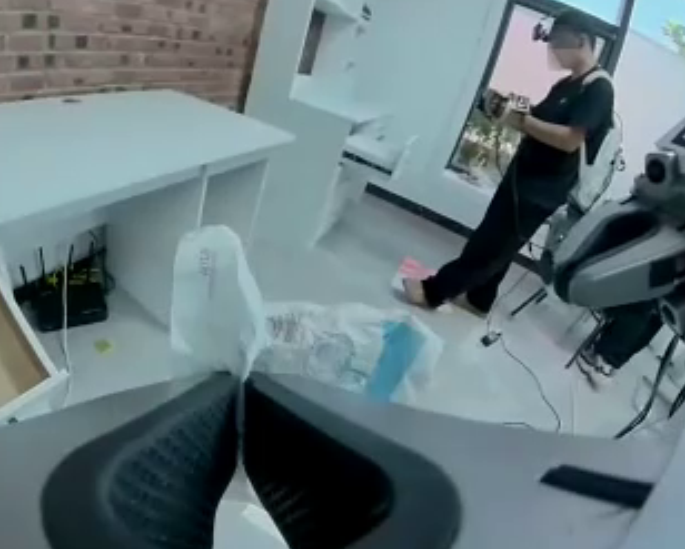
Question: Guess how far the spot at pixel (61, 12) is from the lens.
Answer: I'd estimate 576 mm.

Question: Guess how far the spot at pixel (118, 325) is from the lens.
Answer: I'd estimate 1115 mm.

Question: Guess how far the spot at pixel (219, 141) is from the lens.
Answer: I'd estimate 833 mm.

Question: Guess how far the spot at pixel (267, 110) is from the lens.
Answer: I'd estimate 1649 mm.

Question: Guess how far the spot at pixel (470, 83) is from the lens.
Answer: I'd estimate 2554 mm.

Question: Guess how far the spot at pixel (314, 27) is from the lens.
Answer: I'd estimate 1950 mm.

